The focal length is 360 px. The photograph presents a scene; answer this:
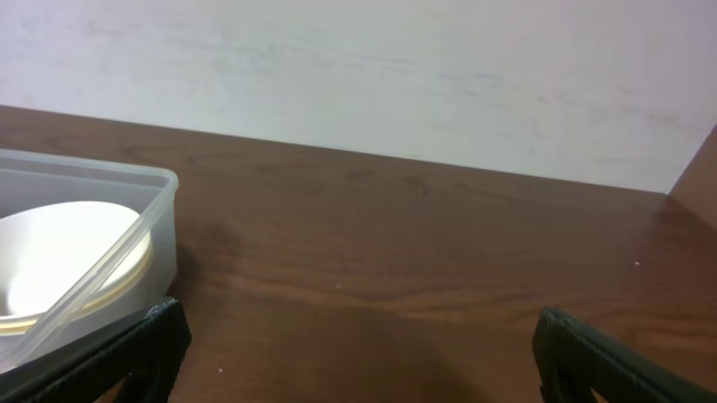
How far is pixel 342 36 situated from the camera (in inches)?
20.61

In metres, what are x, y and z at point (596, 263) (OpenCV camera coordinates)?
(0.288, 0.076, 0.429)

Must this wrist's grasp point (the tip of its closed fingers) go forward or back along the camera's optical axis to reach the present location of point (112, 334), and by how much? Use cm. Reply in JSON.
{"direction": "back", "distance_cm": 2.4}

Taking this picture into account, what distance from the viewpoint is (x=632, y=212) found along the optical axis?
56.0 cm

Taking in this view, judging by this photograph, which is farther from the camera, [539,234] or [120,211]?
[539,234]

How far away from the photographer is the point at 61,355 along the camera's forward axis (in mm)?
62

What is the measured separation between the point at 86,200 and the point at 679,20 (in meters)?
0.754

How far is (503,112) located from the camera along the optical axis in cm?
57.7

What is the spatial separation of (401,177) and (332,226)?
7.01 inches

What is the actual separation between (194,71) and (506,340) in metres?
0.548

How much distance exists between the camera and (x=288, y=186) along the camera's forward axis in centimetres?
49.3

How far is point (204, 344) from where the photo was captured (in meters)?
0.277

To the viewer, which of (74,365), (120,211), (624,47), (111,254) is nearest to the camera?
(74,365)

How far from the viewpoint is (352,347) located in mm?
291

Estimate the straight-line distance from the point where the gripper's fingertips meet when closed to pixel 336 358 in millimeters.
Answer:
206

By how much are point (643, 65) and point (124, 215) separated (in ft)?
2.284

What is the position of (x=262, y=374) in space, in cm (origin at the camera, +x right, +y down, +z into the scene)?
(-6.7, 12.7, 26.2)

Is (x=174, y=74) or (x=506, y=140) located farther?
(x=506, y=140)

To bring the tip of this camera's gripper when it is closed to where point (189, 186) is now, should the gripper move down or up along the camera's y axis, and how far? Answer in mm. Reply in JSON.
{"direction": "up", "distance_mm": 52}

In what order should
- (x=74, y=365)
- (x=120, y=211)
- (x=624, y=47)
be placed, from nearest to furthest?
(x=74, y=365) < (x=120, y=211) < (x=624, y=47)

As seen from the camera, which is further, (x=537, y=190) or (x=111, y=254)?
(x=537, y=190)

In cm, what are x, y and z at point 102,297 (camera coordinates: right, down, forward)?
(-15.5, 5.9, 22.0)

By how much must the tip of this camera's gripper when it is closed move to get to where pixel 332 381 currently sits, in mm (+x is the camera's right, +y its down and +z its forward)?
(-17, 98, 170)

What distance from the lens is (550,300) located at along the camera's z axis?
36.6 centimetres

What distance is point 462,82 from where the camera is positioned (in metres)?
0.555

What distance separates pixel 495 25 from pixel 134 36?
52.4 centimetres

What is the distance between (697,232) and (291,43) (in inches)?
25.81
